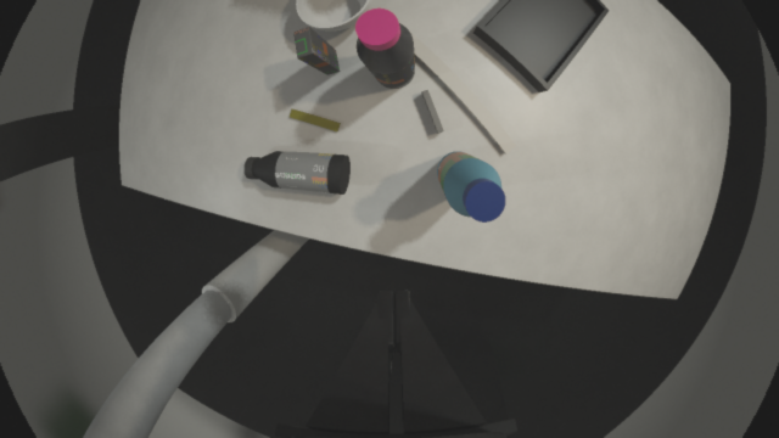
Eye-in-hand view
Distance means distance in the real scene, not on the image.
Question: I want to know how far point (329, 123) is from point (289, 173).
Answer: 7.9 centimetres.

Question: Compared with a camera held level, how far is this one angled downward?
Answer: 70 degrees.

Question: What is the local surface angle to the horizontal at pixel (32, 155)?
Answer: 90 degrees.

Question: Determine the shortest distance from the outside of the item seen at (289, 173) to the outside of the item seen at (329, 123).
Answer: 2.9 centimetres.

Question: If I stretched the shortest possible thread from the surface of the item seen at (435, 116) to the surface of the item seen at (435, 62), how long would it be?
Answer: 2.1 centimetres.

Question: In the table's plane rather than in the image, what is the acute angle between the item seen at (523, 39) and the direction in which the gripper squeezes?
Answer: 50 degrees.

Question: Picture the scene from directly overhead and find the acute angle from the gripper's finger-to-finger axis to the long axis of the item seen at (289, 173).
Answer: 7 degrees.

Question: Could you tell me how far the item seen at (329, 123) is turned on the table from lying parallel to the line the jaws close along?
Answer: 21 degrees.

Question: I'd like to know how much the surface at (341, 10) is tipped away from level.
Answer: 0 degrees.

